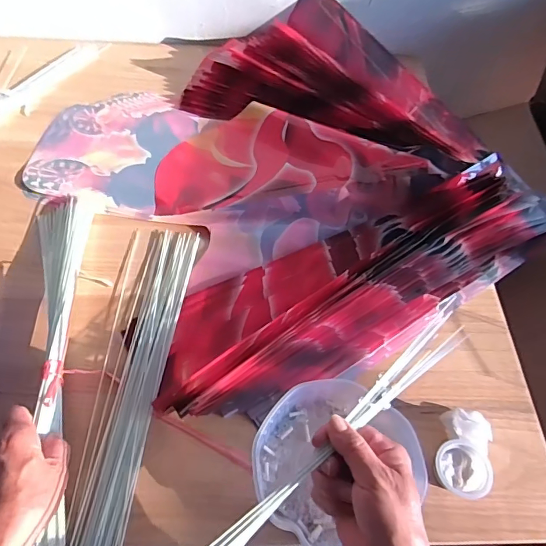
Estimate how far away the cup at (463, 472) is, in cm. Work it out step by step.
Edge pixels: (463, 440), (464, 498)
Physical size ≈ 5.9 cm
Size in the image = √((464 − 463)² + (498 − 440)²) = 58 px
Focal length ≈ 440 px
Distance from the camera = focal length × physical size / size in the image = 440 × 5.9 / 58 = 44.8 cm
